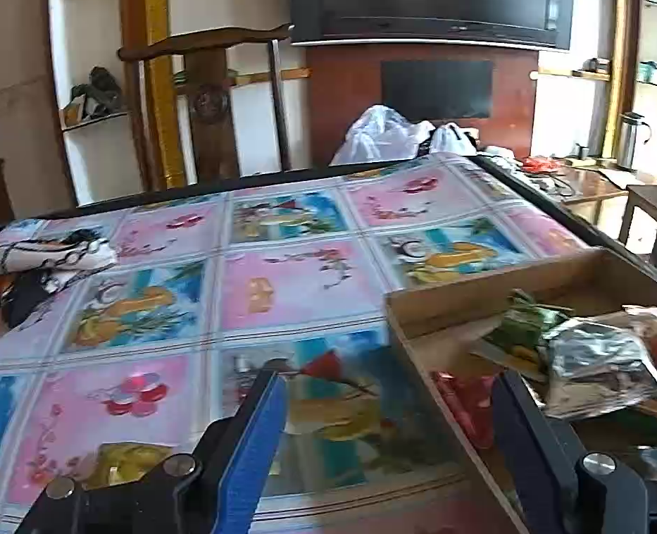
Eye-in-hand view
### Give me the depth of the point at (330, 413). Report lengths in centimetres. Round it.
Close to 25 centimetres.

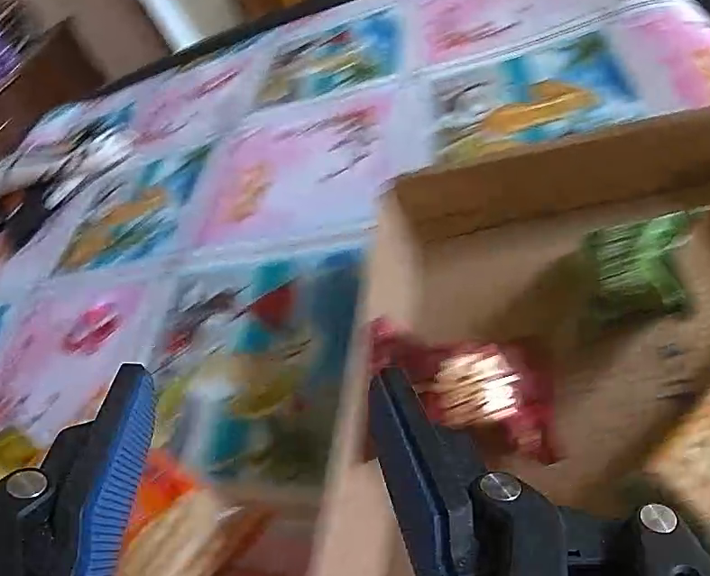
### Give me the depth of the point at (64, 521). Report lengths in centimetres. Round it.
Close to 7 centimetres.

